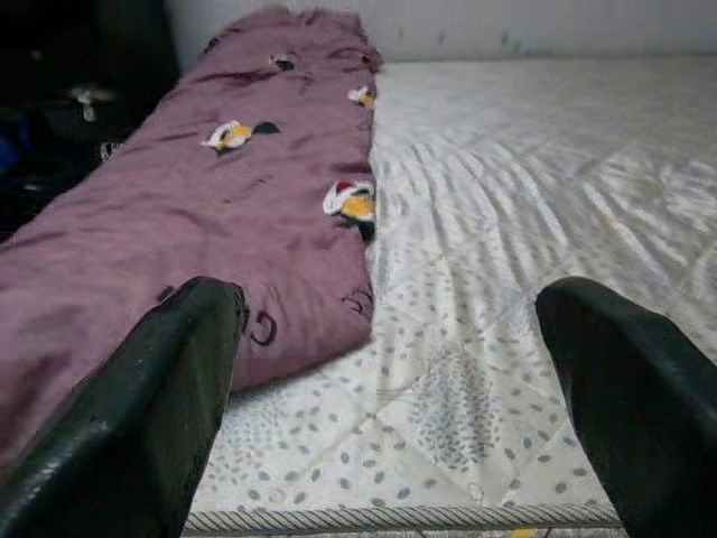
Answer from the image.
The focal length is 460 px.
proximity winner the surface at <78, 204> vs the blanket at pixel <225, 225> = The blanket at pixel <225, 225>.
proximity winner the surface at <482, 167> vs the surface at <120, 241> = The surface at <120, 241>.
proximity winner the surface at <163, 160> vs the surface at <446, 425> = The surface at <446, 425>.
the surface at <301, 370> camera depth = 36 centimeters.
